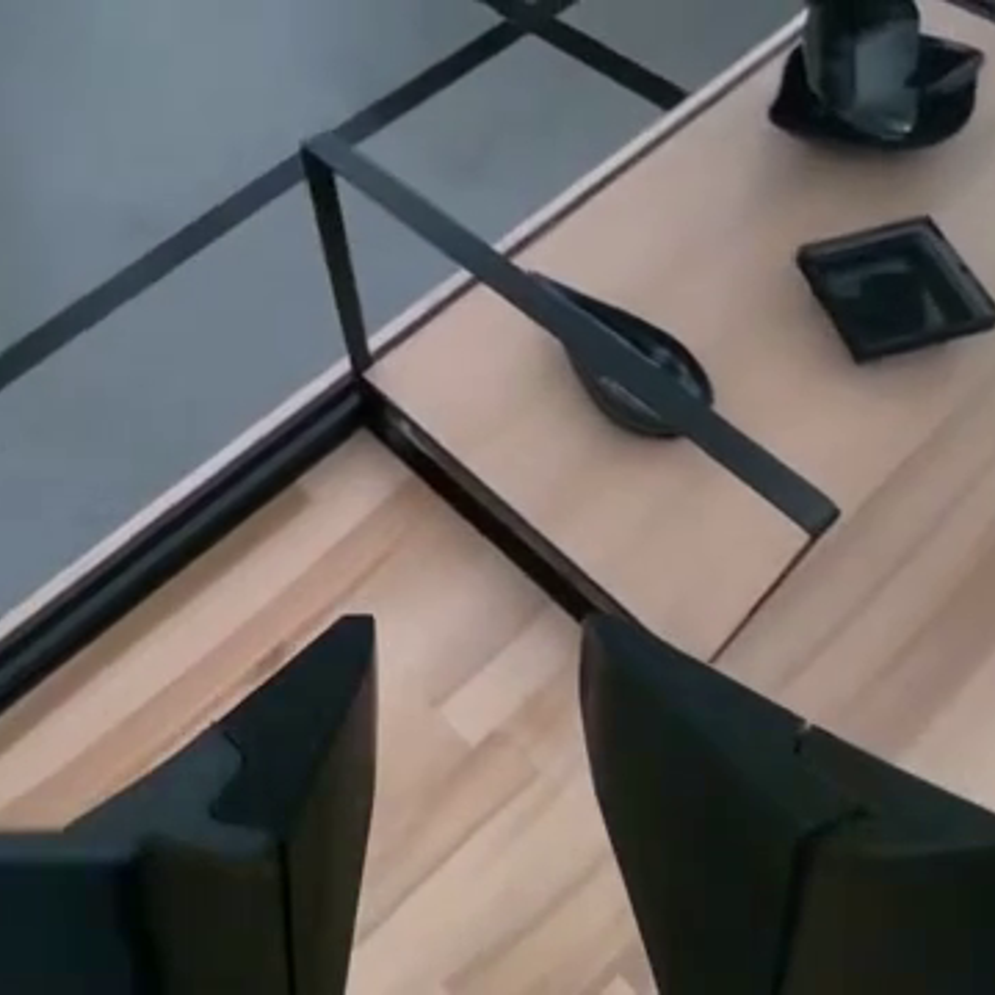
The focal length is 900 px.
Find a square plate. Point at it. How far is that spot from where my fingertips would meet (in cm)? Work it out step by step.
Where the fingertips would meet: at (485, 663), depth ≈ 11.0 cm
Square plate: at (902, 294), depth ≈ 38.4 cm
Ahead = object depth − fingertip depth = 38.4 − 11.0 = 27.4 cm
Right of the fingertips ≈ 20.6 cm
Down from the fingertips ≈ -11.1 cm
Straight-line distance = √(ahead² + right² + down²) = √(27.4² + 20.6² + (-11.1)²) = 36.0 cm
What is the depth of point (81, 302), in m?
1.631
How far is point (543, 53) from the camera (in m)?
1.847
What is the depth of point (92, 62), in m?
1.974
